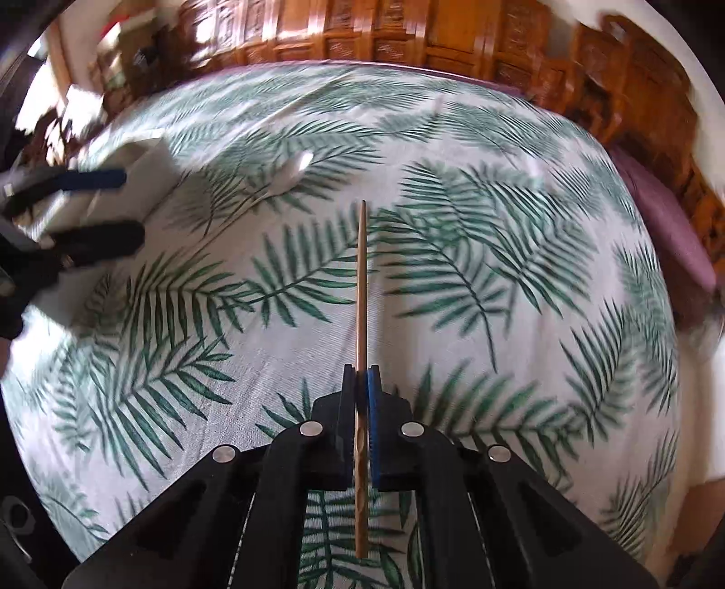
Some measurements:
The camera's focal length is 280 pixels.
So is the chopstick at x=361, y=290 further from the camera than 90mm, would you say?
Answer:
yes
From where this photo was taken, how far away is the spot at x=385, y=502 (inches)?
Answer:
4.1in
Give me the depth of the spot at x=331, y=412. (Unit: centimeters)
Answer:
8.8cm
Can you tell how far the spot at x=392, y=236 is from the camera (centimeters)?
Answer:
17.6cm
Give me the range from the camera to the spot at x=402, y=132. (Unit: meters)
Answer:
0.248m
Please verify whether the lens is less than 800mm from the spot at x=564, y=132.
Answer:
yes
